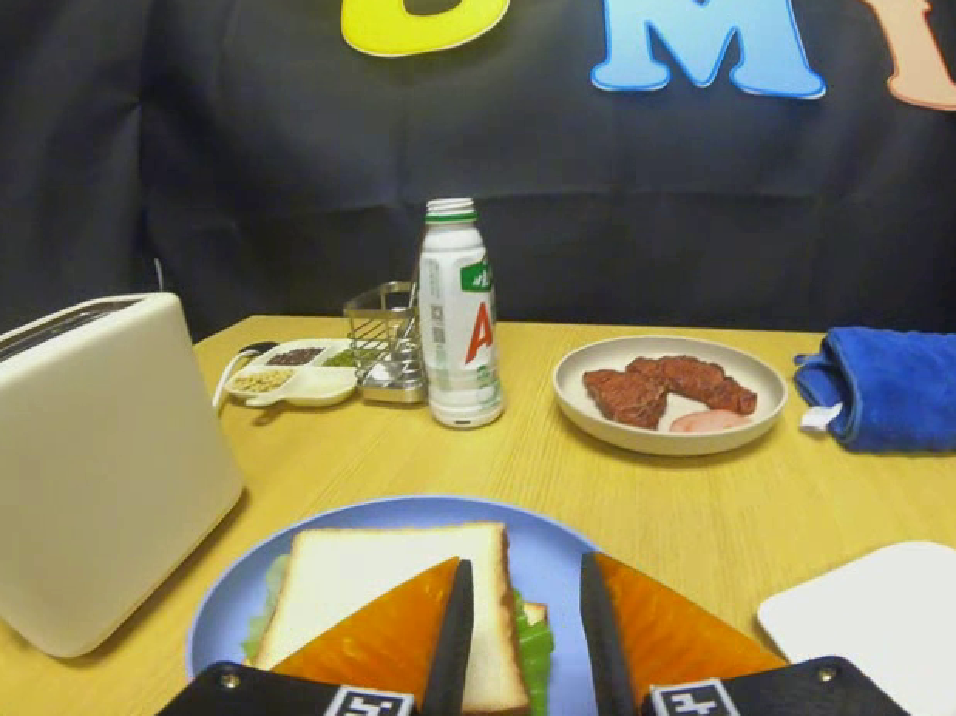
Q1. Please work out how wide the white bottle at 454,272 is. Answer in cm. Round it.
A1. 6 cm

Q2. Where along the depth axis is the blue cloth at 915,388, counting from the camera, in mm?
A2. 343 mm

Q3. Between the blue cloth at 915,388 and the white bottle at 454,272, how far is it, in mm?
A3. 403 mm

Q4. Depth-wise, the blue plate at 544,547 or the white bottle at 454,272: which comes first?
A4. the blue plate

